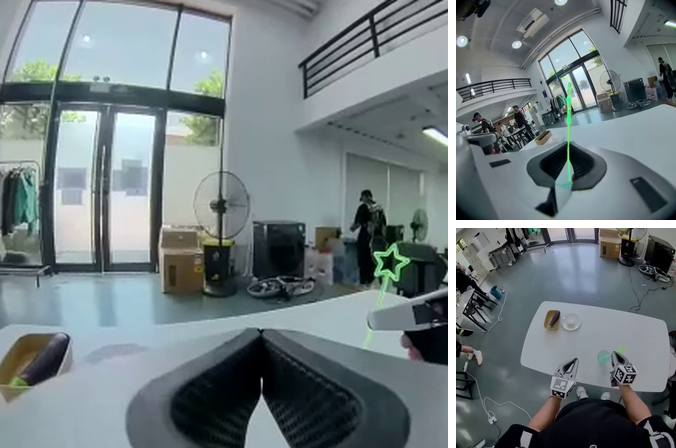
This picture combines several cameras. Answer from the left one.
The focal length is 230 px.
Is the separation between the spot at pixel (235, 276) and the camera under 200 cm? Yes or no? no
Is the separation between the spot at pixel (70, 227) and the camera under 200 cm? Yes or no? no
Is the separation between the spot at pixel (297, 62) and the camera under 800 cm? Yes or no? yes
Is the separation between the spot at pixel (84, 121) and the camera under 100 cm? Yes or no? no
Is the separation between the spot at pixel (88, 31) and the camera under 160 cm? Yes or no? no
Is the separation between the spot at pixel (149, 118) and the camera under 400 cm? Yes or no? yes
